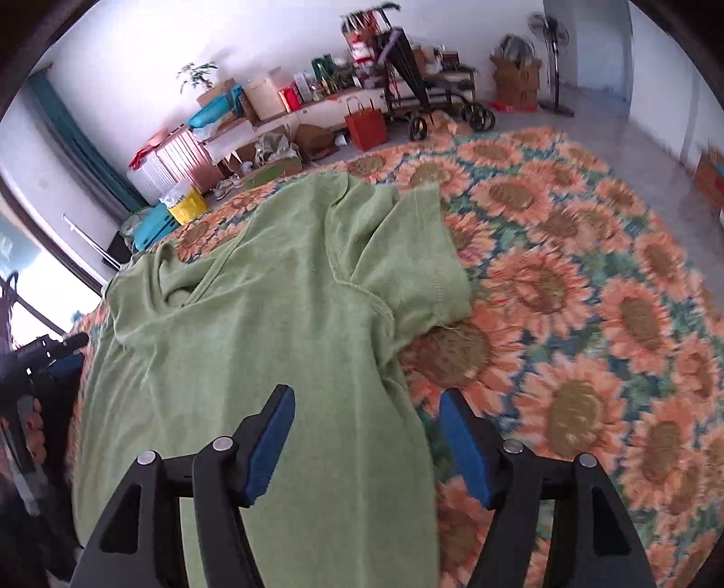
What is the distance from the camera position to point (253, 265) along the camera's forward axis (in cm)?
21.2

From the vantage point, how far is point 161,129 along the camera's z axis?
1.465 metres

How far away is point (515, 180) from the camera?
216mm

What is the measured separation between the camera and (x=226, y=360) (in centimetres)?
17.0

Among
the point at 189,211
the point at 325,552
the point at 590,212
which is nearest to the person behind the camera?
the point at 325,552

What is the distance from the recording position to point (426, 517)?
0.342ft

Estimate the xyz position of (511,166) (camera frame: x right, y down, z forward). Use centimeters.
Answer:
(15.3, -15.7, 22.8)

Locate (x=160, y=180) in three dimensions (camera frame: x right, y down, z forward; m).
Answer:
(-1.729, -1.187, 1.722)

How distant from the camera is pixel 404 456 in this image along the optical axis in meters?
0.120

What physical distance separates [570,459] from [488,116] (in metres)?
2.001

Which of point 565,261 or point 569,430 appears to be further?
point 565,261

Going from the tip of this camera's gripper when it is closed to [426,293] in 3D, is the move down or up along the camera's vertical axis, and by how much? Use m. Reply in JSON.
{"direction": "up", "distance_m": 0.051}

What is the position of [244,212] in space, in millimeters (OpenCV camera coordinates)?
(-132, -119, 280)

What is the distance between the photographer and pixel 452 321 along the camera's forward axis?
158 mm

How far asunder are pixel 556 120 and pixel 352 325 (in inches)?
98.06

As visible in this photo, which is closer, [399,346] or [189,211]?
[399,346]

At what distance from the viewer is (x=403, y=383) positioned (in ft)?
0.478

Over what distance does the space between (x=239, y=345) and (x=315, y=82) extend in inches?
78.89

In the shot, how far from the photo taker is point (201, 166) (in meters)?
1.656

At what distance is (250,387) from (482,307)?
149 millimetres

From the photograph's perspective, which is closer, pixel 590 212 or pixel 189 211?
pixel 590 212

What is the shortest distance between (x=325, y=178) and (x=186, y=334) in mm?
190

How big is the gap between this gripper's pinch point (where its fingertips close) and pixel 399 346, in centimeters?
3.5

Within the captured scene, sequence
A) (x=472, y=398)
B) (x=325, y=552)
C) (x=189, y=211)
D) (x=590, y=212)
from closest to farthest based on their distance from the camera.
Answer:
1. (x=325, y=552)
2. (x=472, y=398)
3. (x=590, y=212)
4. (x=189, y=211)

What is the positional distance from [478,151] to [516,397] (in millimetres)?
262

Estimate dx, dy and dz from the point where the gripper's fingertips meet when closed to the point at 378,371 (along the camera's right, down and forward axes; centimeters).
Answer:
(0.7, -1.0, 1.3)

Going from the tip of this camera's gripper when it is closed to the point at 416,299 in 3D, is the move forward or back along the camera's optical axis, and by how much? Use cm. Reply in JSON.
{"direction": "forward", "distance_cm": 2.7}
